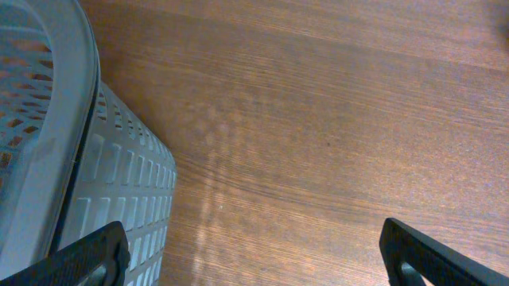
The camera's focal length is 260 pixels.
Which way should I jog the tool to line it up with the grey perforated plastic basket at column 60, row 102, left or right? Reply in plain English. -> Left.
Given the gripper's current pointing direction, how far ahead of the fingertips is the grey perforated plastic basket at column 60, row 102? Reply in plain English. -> Something like 44 mm.
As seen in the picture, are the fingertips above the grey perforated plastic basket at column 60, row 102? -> No.
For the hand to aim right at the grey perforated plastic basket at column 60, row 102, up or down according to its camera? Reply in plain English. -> Up, as the camera sees it.
